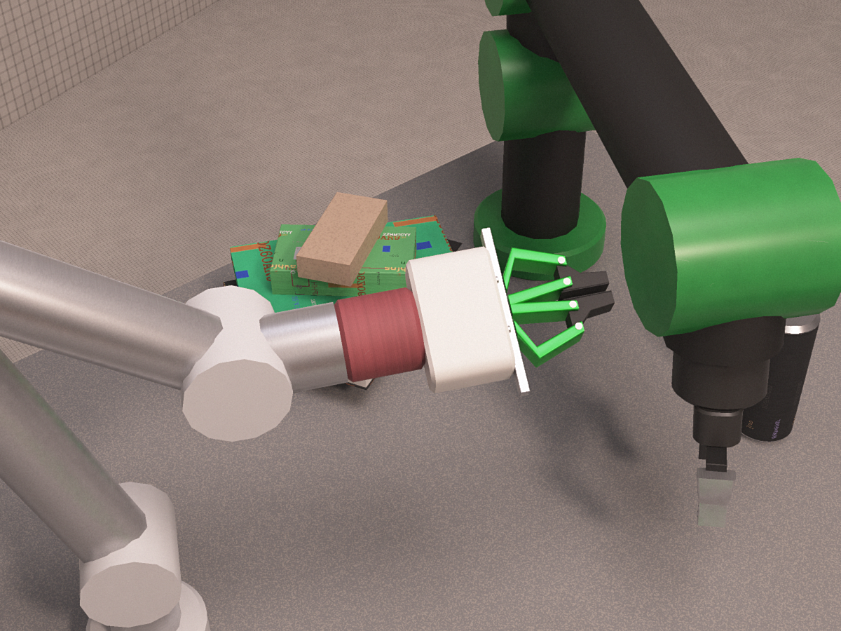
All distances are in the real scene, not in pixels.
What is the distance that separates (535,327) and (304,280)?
23.9 cm

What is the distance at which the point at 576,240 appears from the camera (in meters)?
1.25

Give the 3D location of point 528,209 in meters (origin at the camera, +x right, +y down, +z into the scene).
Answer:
(0.110, -0.108, 1.237)

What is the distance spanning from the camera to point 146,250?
2.83 m

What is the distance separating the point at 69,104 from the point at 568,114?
2509 mm

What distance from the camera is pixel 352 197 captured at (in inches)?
45.75

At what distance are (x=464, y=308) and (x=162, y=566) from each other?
26.7 cm

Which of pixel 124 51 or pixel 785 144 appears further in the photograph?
pixel 124 51

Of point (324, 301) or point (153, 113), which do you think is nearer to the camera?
point (324, 301)

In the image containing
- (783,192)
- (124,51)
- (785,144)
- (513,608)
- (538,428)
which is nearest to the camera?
(783,192)

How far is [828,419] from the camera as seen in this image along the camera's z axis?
1.10 meters

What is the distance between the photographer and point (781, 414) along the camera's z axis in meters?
1.05

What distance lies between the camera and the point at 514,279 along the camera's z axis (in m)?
1.26

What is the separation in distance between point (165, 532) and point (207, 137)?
2497 millimetres

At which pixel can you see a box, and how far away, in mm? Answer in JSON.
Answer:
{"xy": [342, 239], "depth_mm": 1109}

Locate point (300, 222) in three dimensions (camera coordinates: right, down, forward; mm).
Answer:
(-289, -223, 2911)

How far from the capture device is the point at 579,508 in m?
1.02

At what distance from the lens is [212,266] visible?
277.9cm
